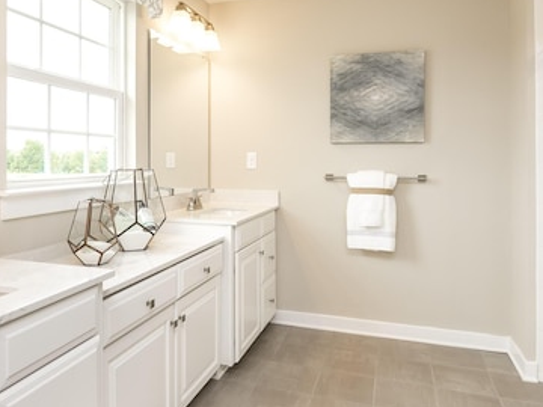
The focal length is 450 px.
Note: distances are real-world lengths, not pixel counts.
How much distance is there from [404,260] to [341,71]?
4.44 ft

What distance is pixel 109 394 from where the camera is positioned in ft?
4.76

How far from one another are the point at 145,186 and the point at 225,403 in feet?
3.91

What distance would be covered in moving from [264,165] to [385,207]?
2.95 feet

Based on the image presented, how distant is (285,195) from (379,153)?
2.36 ft

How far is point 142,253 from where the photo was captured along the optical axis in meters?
1.90

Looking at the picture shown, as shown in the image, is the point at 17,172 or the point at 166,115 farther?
the point at 166,115

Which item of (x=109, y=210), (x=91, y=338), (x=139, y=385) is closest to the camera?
(x=91, y=338)

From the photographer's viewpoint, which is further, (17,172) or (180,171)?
(180,171)

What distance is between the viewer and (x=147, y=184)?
8.24ft

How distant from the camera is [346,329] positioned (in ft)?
10.9

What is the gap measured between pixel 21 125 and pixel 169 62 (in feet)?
3.96

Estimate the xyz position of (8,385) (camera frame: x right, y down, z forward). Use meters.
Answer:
(-0.61, 0.41, 1.02)

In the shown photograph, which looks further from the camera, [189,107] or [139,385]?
[189,107]

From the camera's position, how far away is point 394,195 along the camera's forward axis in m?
3.14

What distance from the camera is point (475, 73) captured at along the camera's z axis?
2.94 meters

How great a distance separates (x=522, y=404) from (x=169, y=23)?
2.85 m

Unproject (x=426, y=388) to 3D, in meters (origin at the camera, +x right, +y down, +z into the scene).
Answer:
(0.80, 0.96, 2.57)

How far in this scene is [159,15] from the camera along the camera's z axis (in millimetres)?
2467

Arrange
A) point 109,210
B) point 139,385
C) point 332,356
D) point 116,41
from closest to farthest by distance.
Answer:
point 139,385, point 109,210, point 116,41, point 332,356

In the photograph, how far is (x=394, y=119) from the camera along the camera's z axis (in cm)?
305

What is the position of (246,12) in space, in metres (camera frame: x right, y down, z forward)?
(-0.19, -1.45, 3.26)

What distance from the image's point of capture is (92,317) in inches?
51.3
